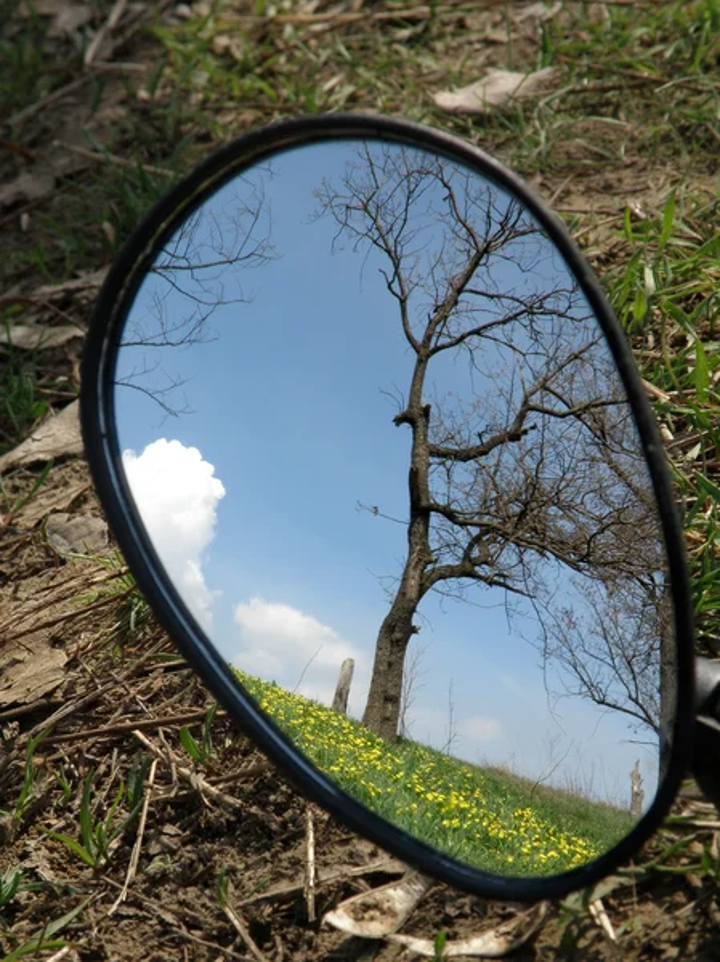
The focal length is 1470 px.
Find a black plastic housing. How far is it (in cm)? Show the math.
Position in the image: (165, 589)
Opposite edges: (204, 165), (557, 890)
Apparent size = sqrt((557 - 204)^2 + (890 - 165)^2) = 806 px
Real size ≈ 18.5 cm
Distance = focal length * real size / apparent size = 1470 * 18.5 / 806 = 33.7 cm
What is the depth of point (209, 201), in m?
0.344
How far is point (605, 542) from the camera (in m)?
0.312
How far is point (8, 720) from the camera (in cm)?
44.8
